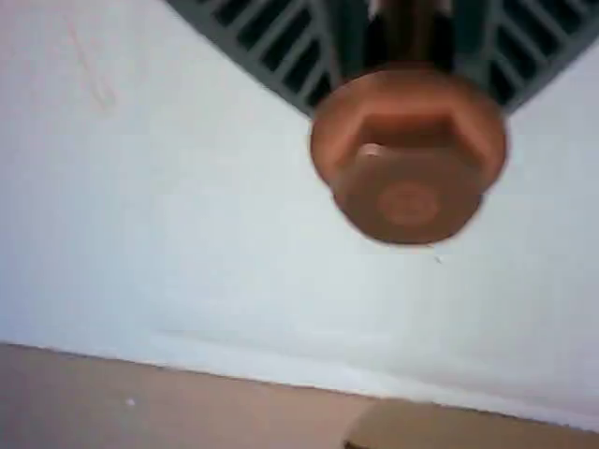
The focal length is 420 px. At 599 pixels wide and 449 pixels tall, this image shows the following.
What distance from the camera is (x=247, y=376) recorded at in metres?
0.33

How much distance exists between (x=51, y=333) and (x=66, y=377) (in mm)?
31

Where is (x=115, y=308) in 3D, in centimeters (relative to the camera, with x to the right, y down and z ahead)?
(-12.5, 6.4, 30.8)

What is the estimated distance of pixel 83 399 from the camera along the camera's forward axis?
28.9cm

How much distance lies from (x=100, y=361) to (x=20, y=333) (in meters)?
0.06

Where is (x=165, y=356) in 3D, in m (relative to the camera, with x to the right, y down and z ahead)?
(-0.091, 0.101, 0.313)

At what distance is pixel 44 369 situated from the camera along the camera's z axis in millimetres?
284

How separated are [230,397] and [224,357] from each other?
29 millimetres

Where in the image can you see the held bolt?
(407,159)

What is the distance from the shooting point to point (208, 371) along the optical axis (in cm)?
32.0

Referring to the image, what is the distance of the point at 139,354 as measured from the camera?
30.8cm

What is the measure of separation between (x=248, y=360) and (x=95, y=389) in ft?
0.35

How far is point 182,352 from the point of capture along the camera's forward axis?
1.041 ft

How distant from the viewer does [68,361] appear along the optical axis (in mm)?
290

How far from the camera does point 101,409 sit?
0.955 feet
